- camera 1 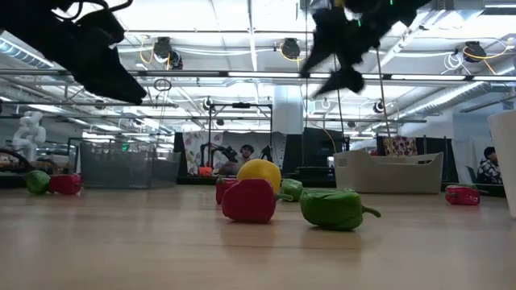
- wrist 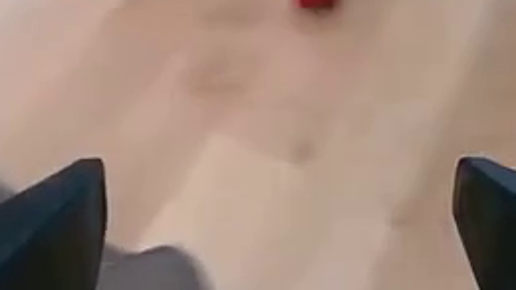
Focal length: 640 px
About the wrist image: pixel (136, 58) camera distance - 13.3 inches
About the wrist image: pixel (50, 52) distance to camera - 13.3 inches
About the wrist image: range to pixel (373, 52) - 13.3 inches
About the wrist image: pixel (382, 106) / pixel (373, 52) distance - 1.4 inches
